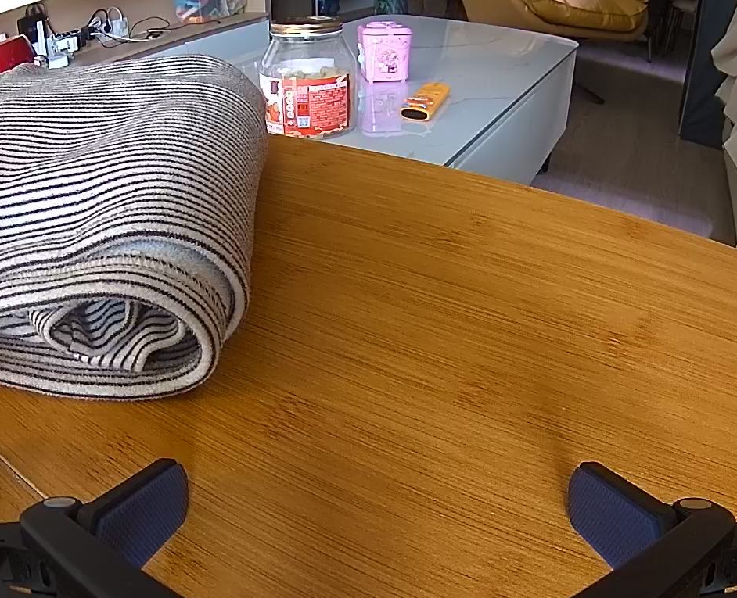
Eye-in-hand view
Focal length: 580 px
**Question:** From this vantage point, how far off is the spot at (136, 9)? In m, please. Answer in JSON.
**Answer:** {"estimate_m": 2.221}

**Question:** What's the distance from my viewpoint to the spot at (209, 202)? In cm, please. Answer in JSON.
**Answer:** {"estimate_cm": 18.1}

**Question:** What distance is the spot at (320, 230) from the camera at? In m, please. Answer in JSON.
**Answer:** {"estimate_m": 0.266}

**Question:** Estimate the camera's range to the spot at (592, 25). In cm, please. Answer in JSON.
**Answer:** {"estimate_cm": 191.6}

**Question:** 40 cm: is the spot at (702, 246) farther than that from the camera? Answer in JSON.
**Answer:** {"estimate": false}

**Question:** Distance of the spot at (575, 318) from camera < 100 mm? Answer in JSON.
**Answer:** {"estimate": false}

